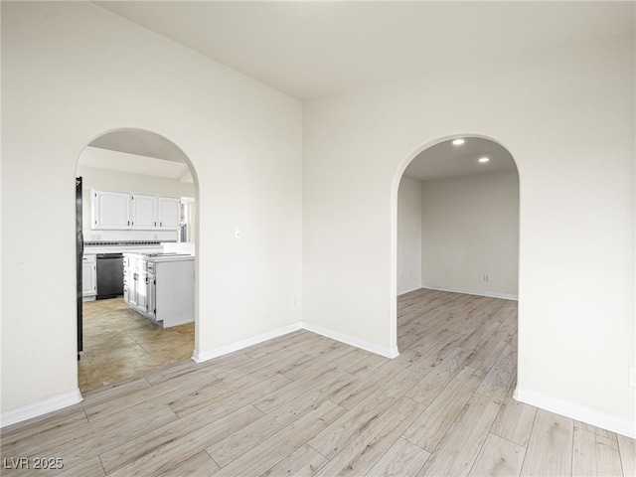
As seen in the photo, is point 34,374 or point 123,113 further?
point 123,113

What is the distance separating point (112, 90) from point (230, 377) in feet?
8.14

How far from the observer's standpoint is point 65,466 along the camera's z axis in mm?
1564

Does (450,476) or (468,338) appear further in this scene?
(468,338)

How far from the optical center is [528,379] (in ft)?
7.41

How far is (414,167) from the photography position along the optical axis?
553 cm

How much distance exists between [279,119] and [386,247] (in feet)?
6.43

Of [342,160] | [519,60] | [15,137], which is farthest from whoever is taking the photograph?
[342,160]

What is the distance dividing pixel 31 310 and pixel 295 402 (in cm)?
190

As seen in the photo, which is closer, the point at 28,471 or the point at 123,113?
the point at 28,471

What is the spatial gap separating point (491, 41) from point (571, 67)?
588 mm

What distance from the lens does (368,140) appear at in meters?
3.18

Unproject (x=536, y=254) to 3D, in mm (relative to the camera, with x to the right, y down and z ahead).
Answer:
(1656, 124, 2236)

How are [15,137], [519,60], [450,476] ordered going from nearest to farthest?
[450,476] < [15,137] < [519,60]

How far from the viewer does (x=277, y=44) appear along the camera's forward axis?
250 cm

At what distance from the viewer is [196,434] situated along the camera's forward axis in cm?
183

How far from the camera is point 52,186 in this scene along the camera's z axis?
6.57ft

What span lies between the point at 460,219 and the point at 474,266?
1060 mm

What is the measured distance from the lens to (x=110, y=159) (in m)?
5.41

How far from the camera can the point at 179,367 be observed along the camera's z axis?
2.72 m

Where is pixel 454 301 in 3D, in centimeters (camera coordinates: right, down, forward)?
(258, 119, 556)

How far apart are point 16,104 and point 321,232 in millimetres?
2725

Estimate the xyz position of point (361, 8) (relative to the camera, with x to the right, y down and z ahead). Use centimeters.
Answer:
(30, -159, 204)
